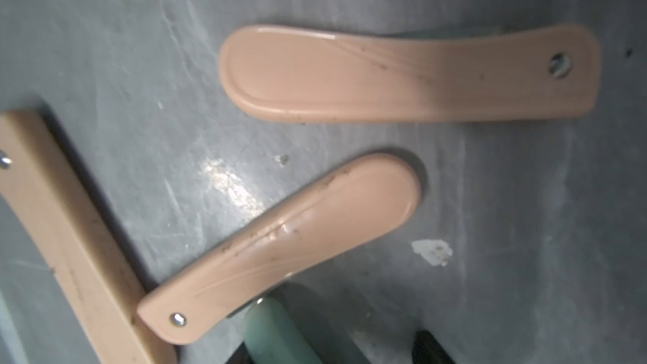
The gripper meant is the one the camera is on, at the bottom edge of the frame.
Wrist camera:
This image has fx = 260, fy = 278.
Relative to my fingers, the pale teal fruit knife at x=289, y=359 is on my left.
